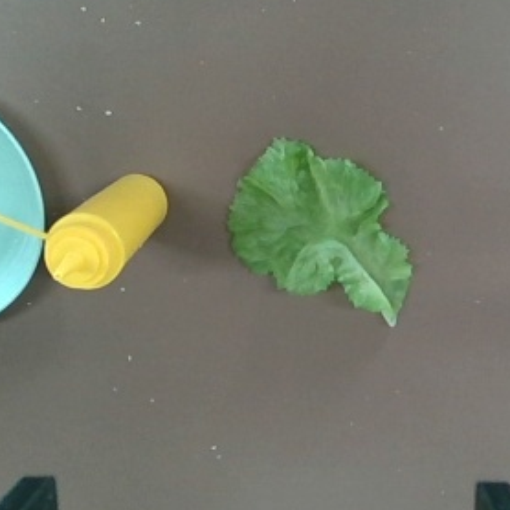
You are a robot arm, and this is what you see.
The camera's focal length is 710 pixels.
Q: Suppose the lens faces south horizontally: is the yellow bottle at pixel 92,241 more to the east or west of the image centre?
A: east
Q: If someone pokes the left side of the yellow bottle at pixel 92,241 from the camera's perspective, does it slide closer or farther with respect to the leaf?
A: closer
